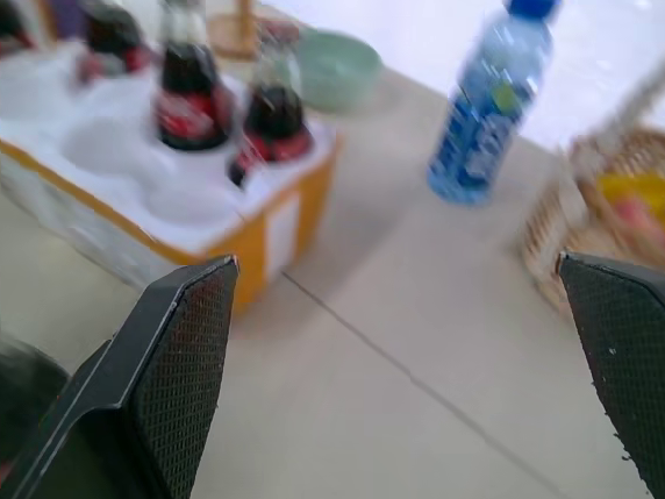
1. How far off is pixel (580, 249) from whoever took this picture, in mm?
360 mm.
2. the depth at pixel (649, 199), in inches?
17.5 in.
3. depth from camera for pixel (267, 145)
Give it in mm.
323 mm.
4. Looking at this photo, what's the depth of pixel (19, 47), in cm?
38.4 cm.
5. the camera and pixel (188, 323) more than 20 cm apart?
No.
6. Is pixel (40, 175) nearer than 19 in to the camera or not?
Yes.
